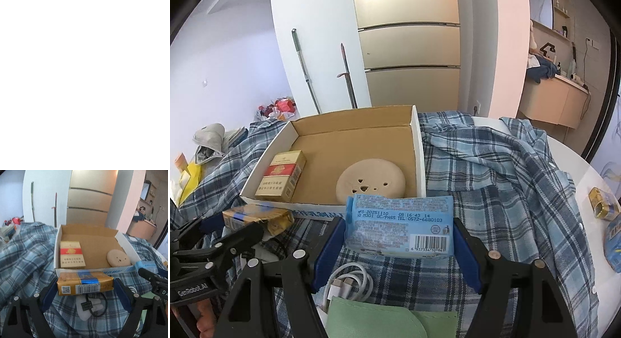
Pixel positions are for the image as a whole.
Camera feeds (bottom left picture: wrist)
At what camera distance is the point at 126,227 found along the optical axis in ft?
3.737

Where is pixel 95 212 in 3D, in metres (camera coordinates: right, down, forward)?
(0.134, -0.506, 0.869)

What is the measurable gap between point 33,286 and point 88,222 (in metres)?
0.967

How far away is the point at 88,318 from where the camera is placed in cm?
9.8

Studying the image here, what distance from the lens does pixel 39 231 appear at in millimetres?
263

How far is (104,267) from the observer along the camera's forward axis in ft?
0.670

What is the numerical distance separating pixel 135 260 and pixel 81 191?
0.865 meters

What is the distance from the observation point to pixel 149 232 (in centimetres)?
119.7

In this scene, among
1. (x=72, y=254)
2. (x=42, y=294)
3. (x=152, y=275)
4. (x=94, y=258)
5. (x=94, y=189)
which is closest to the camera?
(x=42, y=294)

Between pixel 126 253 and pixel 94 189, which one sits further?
pixel 94 189

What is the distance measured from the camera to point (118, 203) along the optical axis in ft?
3.306

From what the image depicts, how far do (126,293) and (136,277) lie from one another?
0.175 metres

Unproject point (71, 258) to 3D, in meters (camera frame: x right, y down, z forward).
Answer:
(-0.029, 0.010, 0.179)

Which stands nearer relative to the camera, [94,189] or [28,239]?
[28,239]

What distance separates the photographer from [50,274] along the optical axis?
0.162m

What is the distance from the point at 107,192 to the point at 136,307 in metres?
1.029

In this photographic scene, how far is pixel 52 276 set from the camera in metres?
0.160
